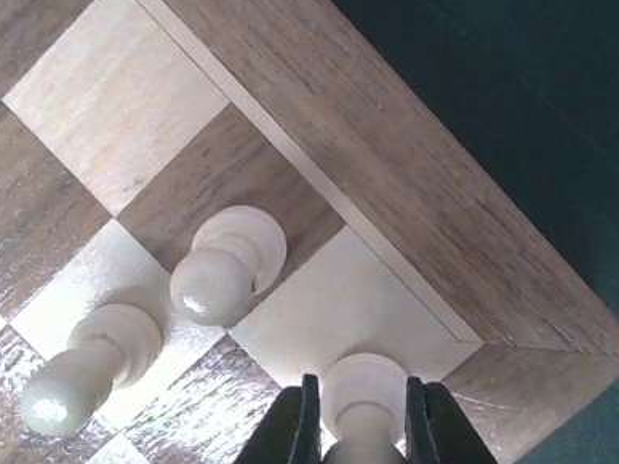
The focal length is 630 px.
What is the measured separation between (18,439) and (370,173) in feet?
0.286

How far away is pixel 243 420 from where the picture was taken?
122mm

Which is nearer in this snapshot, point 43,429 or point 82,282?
point 43,429

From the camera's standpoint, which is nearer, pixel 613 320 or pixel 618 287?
pixel 613 320

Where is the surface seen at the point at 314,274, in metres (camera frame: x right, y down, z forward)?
(0.001, 0.008, 0.114)

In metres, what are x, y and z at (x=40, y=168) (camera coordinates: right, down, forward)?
(-0.049, -0.012, 0.116)

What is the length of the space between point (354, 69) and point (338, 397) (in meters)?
0.056

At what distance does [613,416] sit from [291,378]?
2.96 inches

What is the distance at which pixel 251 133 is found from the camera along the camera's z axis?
4.34 inches

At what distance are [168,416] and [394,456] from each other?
0.172ft

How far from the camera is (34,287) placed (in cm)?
12.1

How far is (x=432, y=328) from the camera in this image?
0.373ft

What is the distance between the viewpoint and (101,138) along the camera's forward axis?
4.47 inches

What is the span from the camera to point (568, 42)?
12.4 cm

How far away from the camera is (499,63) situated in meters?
0.126

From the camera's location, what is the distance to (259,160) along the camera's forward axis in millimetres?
111

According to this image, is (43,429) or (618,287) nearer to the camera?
(43,429)

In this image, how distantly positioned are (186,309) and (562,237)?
0.083 m

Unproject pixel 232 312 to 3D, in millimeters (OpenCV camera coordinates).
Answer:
(-11, 11, 91)

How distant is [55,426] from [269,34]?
70 millimetres

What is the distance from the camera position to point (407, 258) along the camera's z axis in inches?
4.39
